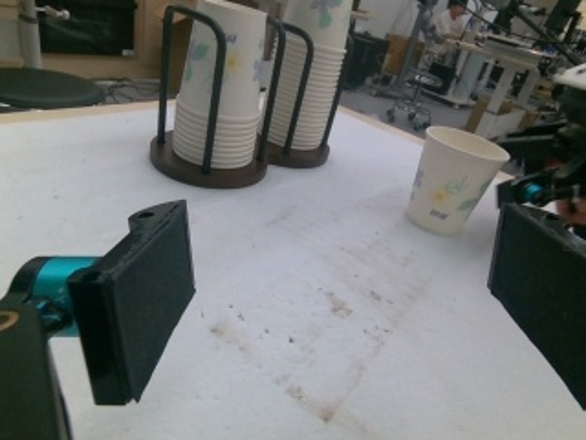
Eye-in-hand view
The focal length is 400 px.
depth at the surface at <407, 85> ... 394.2cm
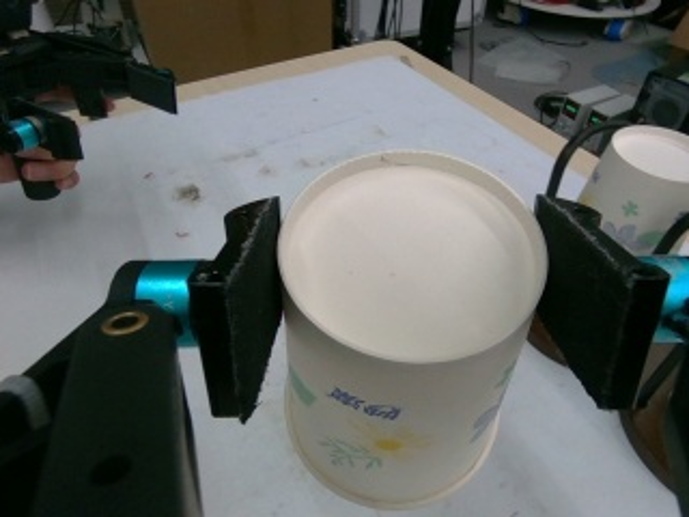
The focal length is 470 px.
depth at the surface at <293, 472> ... 25.3cm
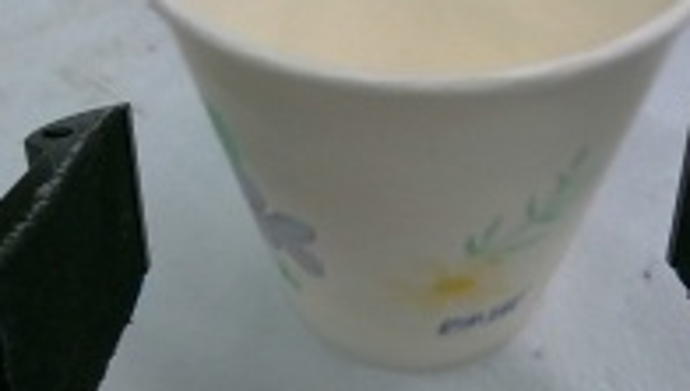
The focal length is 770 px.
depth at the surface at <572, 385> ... 13.0cm
